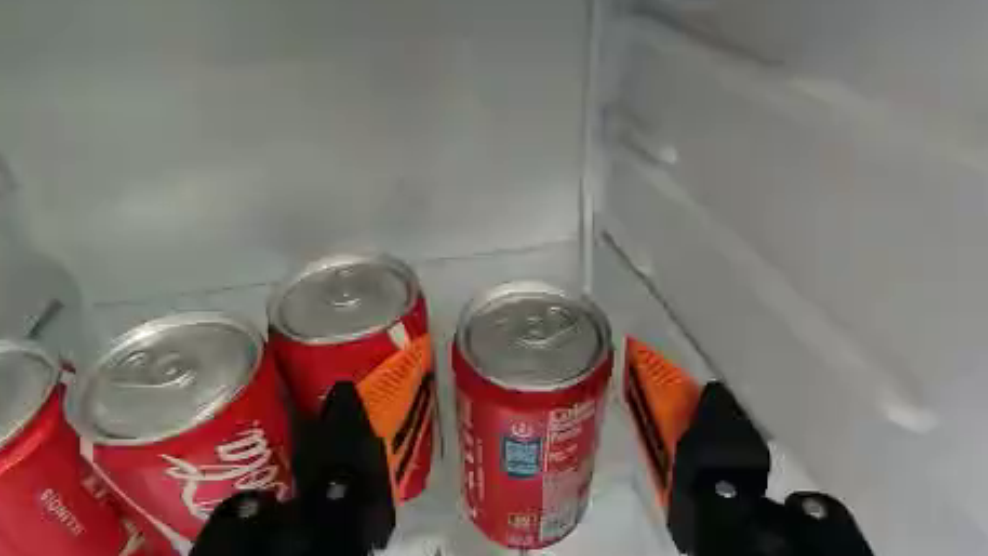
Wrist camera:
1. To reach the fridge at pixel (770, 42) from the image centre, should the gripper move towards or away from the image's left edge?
Away from.
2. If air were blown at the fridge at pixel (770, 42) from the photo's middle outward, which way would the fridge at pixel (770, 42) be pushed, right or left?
Right.
